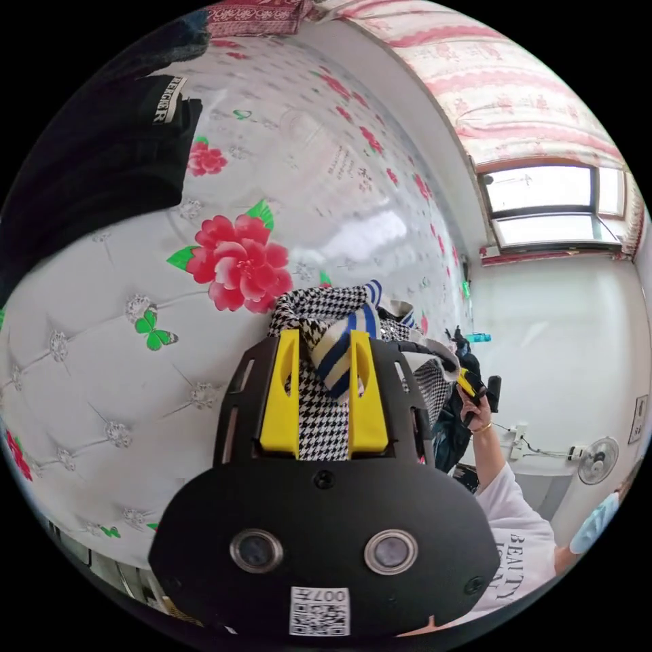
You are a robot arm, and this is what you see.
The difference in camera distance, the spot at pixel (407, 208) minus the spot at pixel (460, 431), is -20.2 cm.
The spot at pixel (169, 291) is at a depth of 15.4 cm.
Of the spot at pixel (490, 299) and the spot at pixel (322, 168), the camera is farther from the spot at pixel (490, 299).
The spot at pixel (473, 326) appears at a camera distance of 167.5 cm.
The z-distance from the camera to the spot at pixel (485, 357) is 152.1 cm.
